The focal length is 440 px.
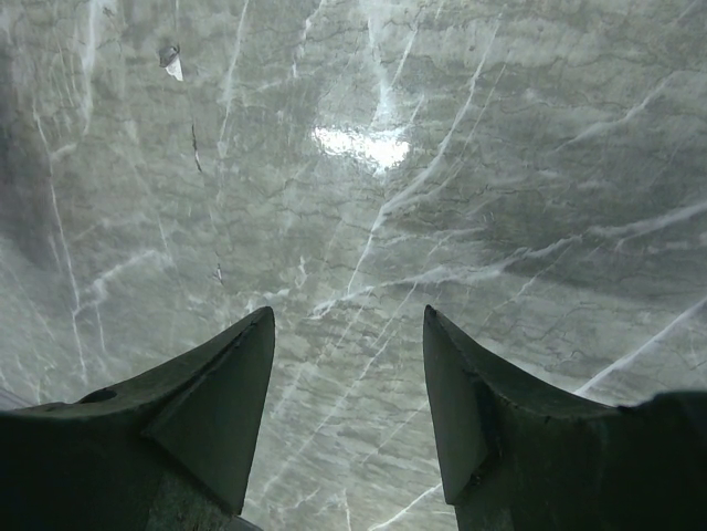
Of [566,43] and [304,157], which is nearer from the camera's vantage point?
[566,43]

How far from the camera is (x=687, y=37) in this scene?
0.353 feet

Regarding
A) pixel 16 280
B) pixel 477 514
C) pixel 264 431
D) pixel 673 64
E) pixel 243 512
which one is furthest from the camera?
pixel 243 512

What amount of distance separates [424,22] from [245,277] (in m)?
0.149

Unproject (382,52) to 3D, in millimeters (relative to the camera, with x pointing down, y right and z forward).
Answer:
(-68, 7, 140)

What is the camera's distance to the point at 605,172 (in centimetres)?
13.1

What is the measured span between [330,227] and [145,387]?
0.379 ft

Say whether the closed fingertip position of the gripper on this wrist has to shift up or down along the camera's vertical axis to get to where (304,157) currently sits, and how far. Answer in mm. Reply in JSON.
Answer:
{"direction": "up", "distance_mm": 61}

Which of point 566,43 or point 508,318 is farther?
point 508,318

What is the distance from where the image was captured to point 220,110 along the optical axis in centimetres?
17.9

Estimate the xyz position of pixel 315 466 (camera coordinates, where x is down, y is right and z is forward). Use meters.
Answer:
(0.143, -0.033, 0.305)

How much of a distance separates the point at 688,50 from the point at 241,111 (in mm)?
147

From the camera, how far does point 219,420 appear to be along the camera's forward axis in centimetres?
9.5

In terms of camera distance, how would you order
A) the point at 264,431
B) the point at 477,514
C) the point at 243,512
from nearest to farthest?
the point at 477,514 < the point at 264,431 < the point at 243,512

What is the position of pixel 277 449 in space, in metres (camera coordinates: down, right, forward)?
(0.135, -0.061, 0.314)

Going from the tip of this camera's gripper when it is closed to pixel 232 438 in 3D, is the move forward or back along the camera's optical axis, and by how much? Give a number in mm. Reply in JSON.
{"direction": "back", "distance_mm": 46}

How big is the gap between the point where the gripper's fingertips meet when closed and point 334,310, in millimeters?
64

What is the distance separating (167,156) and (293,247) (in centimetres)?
7.5

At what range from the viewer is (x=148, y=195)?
226mm

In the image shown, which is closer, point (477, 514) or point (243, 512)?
point (477, 514)

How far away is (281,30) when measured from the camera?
15.0 centimetres

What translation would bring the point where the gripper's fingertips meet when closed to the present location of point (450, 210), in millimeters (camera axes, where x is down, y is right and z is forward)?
(-38, 37, 10)

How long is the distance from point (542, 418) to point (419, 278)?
130mm

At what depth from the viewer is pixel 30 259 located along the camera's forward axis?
12.71 inches

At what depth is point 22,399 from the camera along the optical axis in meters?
0.531

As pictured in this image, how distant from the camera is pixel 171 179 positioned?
21.2cm

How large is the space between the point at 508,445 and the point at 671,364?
130 mm
